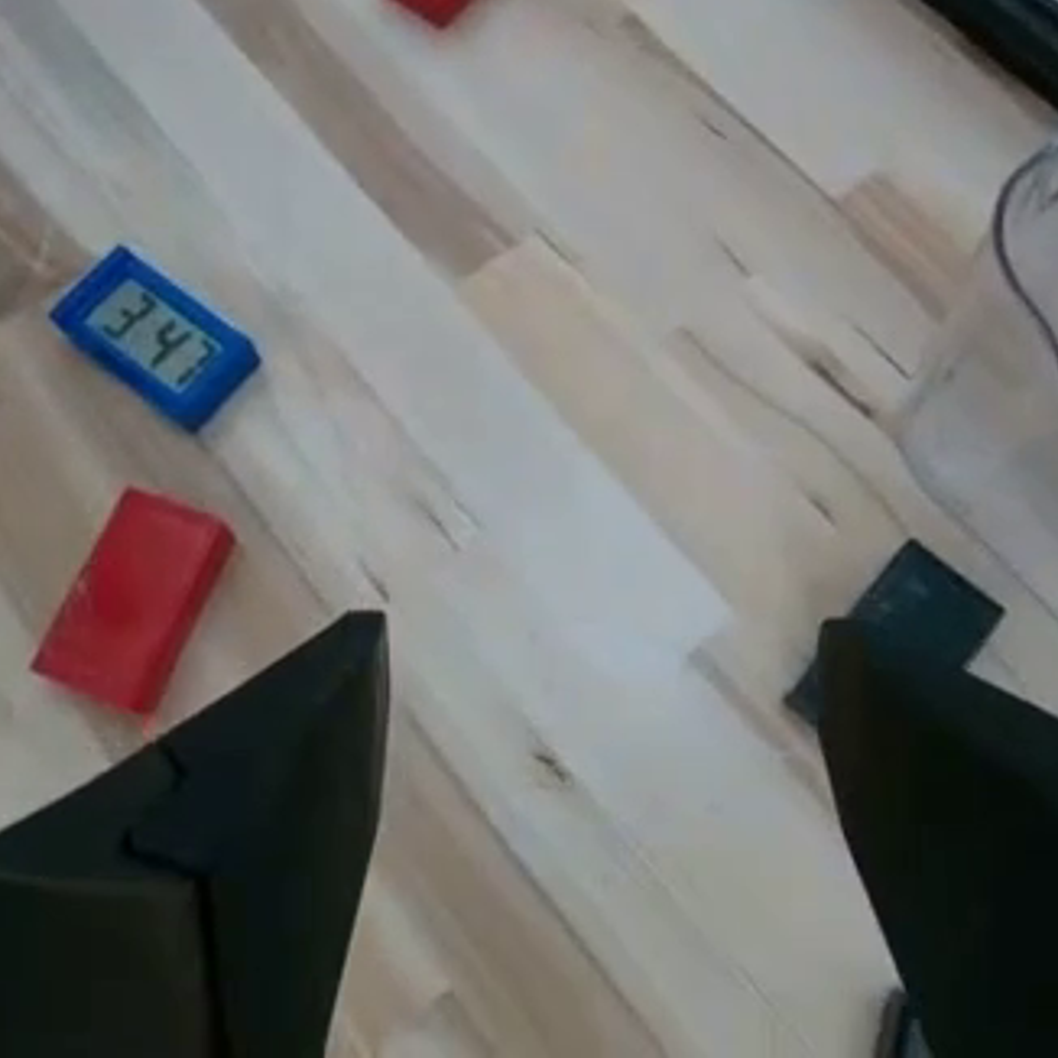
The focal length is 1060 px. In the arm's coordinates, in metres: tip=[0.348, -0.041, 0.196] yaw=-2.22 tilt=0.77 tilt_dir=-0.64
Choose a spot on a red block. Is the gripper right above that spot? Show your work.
Red block: pixel (157, 559)
Going straight down, the gripper lands at: (554, 838)
Gap right in the picture: about -0.118 m
Gap up in the picture: about 0.078 m
Picture right, in the arm's axes = (cos(yaw), sin(yaw)) = (cos(-2.22), sin(-2.22)) = (-0.605, -0.797)
Picture up, in the arm's axes = (-sin(yaw), cos(yaw)) = (0.797, -0.605)
Move = gap right * picture right + gap up * picture up = -0.118 * (-0.605, -0.797) + 0.078 * (0.797, -0.605) = (0.134, 0.047) m
Target = tip + move = (0.348, -0.041) + (0.134, 0.047) = (0.482, 0.006) m
Distance to move = sqrt(0.134^2 + 0.047^2) = 0.142 m
Lined up (within 0.02 m)? 0.142 >= 0.02, so no
